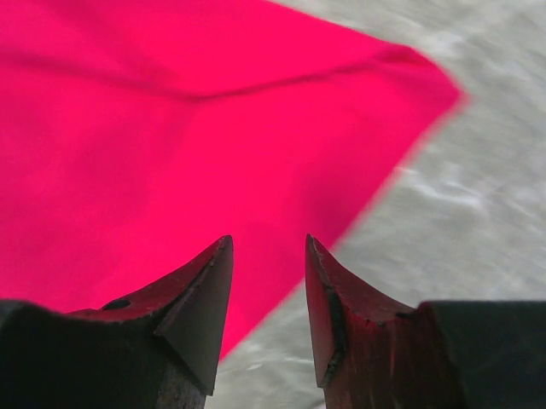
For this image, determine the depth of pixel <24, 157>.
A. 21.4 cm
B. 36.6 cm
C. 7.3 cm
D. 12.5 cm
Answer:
A
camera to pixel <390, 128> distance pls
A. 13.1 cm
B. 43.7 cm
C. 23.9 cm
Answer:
C
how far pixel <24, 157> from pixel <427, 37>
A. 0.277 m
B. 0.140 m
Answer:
A
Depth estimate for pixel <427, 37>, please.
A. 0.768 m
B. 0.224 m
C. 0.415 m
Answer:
B
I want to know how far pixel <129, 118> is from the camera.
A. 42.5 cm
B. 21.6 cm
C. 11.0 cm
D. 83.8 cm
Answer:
B
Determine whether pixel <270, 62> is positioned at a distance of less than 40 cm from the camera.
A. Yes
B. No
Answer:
A
